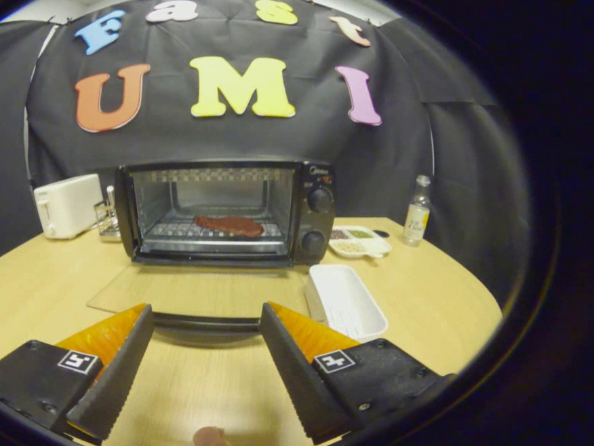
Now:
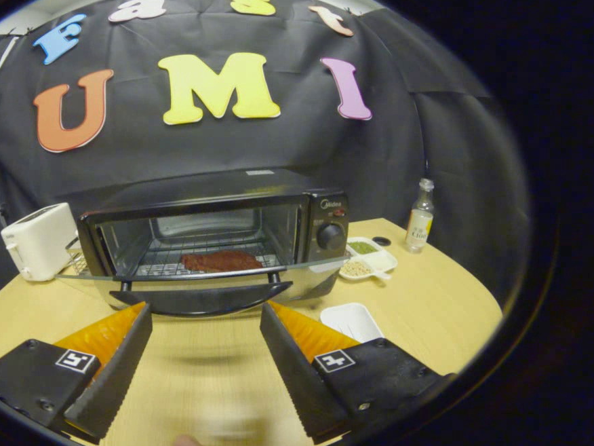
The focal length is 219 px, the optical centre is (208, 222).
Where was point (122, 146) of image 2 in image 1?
[153, 131]
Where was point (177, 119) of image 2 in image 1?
[203, 112]
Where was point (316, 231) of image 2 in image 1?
[306, 193]
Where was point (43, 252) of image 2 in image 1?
[71, 210]
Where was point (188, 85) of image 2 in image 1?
[215, 84]
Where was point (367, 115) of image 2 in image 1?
[376, 121]
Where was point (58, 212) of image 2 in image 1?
[88, 180]
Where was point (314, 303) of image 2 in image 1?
[307, 268]
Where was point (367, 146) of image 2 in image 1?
[376, 150]
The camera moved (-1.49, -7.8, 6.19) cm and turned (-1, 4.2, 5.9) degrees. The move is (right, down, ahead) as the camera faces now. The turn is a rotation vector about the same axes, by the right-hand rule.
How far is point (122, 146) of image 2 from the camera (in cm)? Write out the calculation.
Same point in image 1: (153, 131)
Lens distortion: too large to triangulate
Depth by eye ≈ 56.1 cm
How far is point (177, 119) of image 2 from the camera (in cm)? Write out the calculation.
Same point in image 1: (203, 112)
Lens distortion: too large to triangulate
Depth by eye ≈ 55.3 cm
